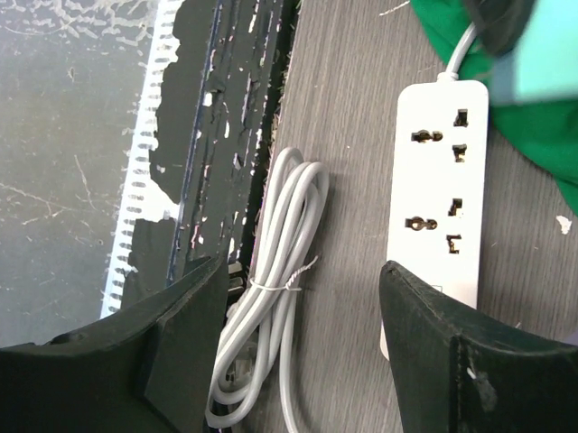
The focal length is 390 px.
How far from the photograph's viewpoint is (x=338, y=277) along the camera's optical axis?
26.0 cm

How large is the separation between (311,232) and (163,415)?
16.6 centimetres

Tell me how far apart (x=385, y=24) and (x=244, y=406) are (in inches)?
10.61

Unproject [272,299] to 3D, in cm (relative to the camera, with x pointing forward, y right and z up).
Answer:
(23.9, -1.0, -5.1)

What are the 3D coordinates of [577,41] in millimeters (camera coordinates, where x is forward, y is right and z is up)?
(131, 101, 61)

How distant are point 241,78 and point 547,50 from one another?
220 mm

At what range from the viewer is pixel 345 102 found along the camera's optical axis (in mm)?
271

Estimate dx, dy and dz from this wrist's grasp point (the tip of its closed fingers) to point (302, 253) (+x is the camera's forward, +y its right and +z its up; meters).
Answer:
(0.098, 0.004, -0.004)

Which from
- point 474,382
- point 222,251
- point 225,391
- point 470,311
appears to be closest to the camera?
point 474,382

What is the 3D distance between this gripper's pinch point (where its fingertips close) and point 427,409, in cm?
7.2

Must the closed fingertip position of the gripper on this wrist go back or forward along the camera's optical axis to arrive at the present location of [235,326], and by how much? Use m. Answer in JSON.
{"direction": "forward", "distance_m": 0.088}

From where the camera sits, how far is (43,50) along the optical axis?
413 millimetres

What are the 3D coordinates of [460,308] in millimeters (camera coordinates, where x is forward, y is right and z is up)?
(91, 41, -22)

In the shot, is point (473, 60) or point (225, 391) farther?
point (225, 391)

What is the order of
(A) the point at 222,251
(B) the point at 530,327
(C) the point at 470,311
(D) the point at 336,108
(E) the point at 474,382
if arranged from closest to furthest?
1. (E) the point at 474,382
2. (C) the point at 470,311
3. (B) the point at 530,327
4. (D) the point at 336,108
5. (A) the point at 222,251

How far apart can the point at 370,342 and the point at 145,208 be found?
0.211m

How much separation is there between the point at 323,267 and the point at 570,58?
0.177 metres

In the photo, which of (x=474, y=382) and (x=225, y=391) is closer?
(x=474, y=382)

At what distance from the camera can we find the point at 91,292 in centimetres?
35.0

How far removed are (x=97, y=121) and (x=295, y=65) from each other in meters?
0.200

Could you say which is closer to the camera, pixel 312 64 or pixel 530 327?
pixel 530 327

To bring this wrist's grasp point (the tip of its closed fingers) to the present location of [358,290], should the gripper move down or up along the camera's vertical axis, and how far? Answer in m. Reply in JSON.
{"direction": "down", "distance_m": 0.029}

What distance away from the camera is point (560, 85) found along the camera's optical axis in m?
0.140

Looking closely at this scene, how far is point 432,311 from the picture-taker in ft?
0.296

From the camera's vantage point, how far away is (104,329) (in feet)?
0.271

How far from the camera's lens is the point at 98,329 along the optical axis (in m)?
0.083

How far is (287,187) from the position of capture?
0.232 m
